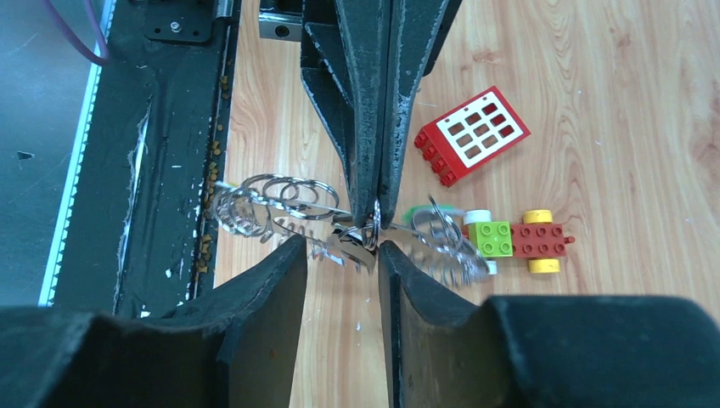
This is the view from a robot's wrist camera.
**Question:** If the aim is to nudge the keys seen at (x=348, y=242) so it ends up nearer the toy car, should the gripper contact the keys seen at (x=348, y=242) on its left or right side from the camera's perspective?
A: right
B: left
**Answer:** B

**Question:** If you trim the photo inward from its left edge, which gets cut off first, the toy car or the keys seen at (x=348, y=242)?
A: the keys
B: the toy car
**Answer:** A

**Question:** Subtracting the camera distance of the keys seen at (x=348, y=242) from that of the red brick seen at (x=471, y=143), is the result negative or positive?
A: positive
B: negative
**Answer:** A

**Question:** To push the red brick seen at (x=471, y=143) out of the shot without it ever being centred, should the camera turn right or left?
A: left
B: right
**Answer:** A

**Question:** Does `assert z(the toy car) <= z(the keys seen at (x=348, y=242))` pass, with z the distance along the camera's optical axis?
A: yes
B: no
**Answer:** B

